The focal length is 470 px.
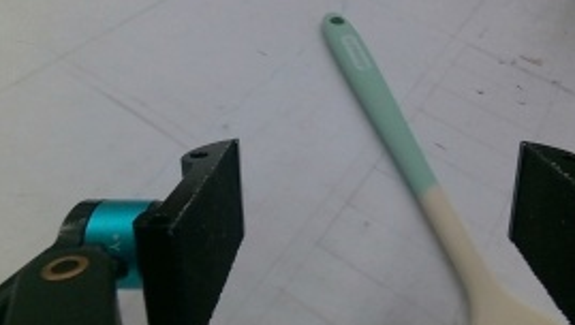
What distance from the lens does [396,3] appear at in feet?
0.801

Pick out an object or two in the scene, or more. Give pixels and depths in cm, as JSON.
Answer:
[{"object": "brush", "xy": [415, 176], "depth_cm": 16.6}]

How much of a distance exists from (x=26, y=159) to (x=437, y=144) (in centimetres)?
14.9

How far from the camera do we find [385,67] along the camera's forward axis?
210 millimetres

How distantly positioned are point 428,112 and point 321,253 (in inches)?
3.27

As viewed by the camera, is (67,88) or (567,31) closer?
(67,88)

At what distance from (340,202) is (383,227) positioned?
0.68 inches

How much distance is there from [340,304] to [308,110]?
3.22 inches

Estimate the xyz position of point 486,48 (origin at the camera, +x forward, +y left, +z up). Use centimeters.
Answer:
(22.5, -10.1, 5.8)

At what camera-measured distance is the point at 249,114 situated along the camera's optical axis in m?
0.187

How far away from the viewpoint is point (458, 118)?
19.2cm

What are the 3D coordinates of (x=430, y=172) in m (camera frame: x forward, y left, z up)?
(0.167, -0.053, -0.004)

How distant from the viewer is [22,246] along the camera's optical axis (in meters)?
0.147

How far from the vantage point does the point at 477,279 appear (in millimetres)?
145

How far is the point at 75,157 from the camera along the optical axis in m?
0.169

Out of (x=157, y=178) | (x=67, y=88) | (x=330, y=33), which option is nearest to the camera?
(x=157, y=178)

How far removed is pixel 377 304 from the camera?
140mm

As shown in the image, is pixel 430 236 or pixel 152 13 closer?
pixel 430 236
